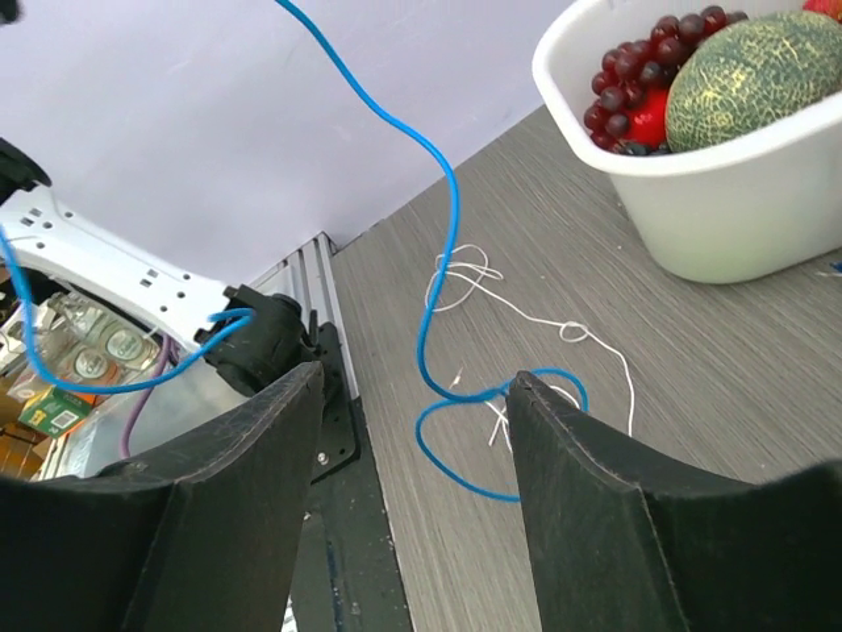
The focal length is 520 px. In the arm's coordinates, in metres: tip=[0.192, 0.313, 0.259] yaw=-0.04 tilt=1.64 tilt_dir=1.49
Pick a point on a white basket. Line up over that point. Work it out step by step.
White basket: at (741, 210)
Where the gripper would land: (627, 598)
Gap right in the picture ≈ 0.138 m
Gap up in the picture ≈ 0.168 m
Picture right, in the arm's axes = (cos(yaw), sin(yaw)) = (cos(-0.04), sin(-0.04)) = (0.999, -0.040)
Picture up, in the arm's axes = (-sin(yaw), cos(yaw)) = (0.040, 0.999)
Move = gap right × picture right + gap up × picture up = 0.138 × (0.999, -0.040) + 0.168 × (0.040, 0.999) = (0.145, 0.162) m
New position = tip + move = (0.192, 0.313) + (0.145, 0.162) = (0.337, 0.475) m
Distance to move = √(0.145² + 0.162²) = 0.217 m
Lined up before moving (within 0.02 m)? 0.217 ≥ 0.02, so no
